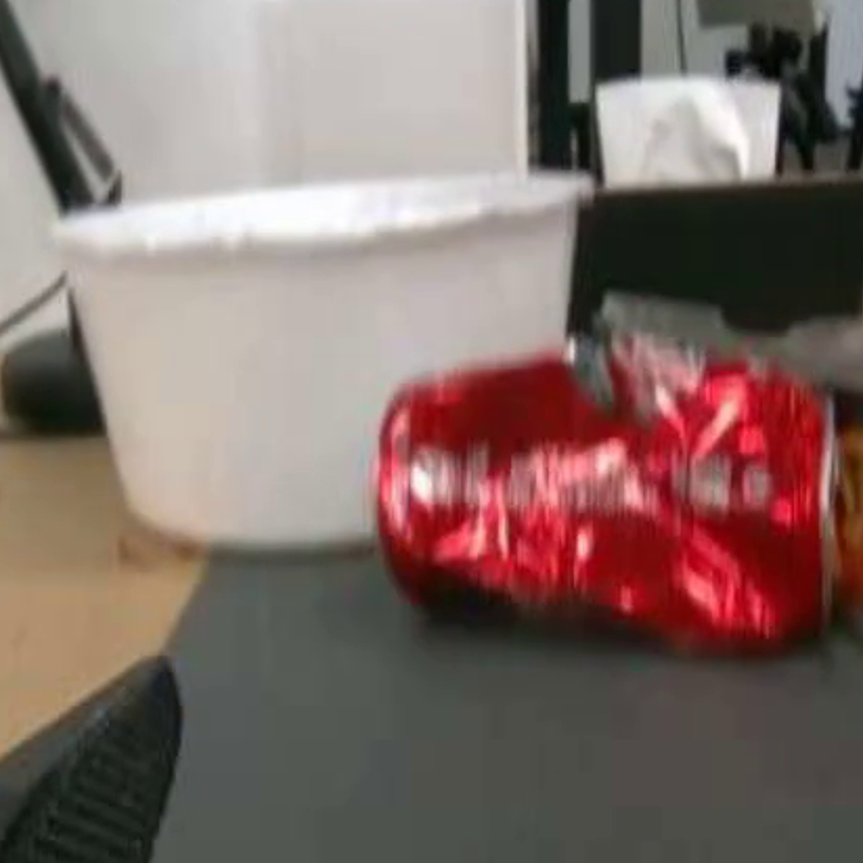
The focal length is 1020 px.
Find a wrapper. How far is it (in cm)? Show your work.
Location: (604, 503)
Edges: (378, 451), (832, 517)
Size in pixels = √((832 - 378)² + (517 - 451)²) = 459 px
Physical size ≈ 13.8 cm
Depth = focal length × physical size / size in pixels = 1020 × 13.8 / 459 = 30.7 cm
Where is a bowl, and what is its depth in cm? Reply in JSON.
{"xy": [321, 357], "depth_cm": 35.4}
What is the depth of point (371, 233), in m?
0.34
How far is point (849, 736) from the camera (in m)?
0.27
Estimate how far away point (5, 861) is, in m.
0.08
